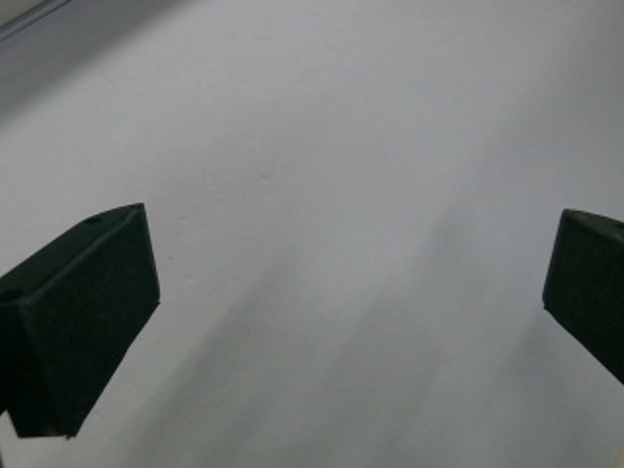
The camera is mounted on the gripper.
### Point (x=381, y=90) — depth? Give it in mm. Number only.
166

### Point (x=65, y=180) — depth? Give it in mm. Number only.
152

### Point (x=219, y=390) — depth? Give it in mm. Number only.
118

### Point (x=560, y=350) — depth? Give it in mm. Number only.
120

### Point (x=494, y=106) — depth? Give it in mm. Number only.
161

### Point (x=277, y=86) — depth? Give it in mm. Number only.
169

